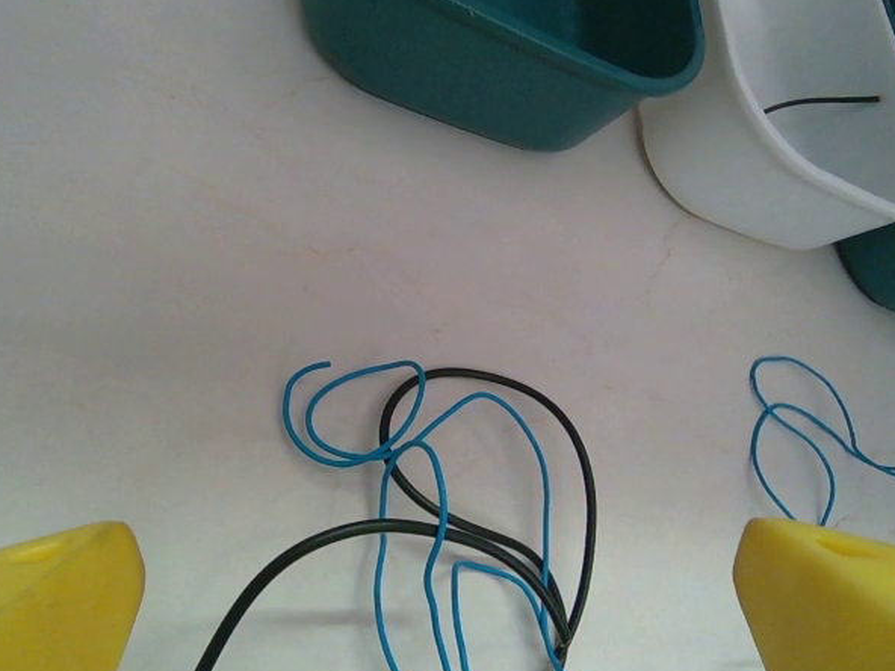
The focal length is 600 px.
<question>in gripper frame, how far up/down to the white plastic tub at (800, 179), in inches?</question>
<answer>The gripper's vertical error to the white plastic tub at (800, 179), expressed in its own frame, is 0.8 in up.</answer>
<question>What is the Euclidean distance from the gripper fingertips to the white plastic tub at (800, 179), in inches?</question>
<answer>9.8 in from the fingertips.</answer>
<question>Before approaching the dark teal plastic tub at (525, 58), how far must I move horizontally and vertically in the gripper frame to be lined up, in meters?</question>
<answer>It's 0.030 m to the right and 0.068 m up.</answer>
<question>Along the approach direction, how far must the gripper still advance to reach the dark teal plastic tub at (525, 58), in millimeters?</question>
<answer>I'd say 150 mm.</answer>
